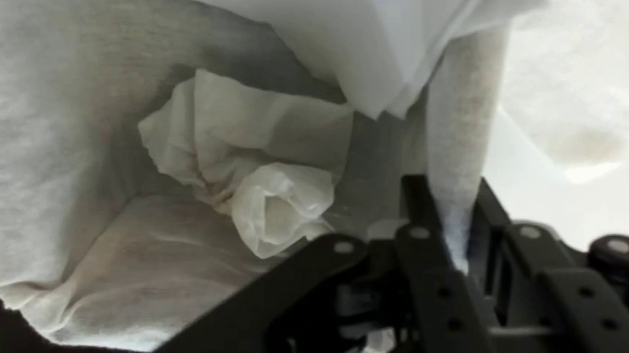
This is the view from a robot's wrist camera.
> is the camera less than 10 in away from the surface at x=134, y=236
Yes.
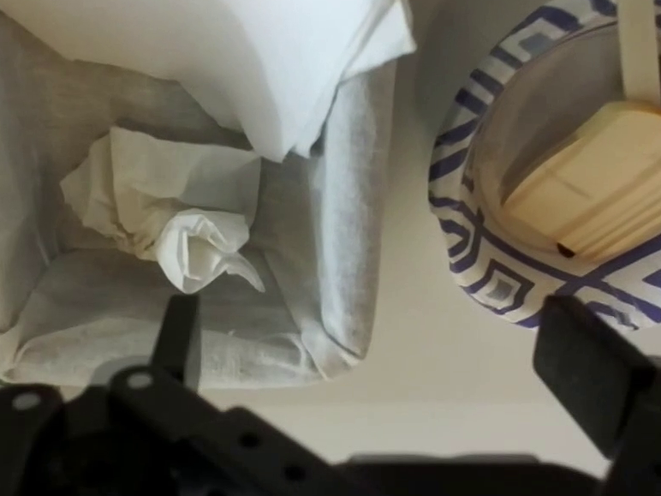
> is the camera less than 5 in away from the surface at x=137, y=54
No.
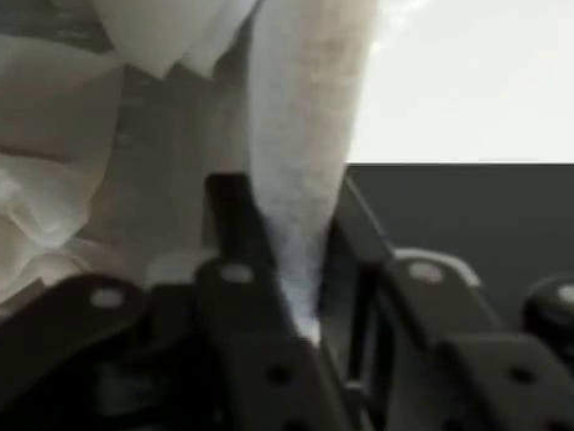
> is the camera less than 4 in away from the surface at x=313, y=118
No.
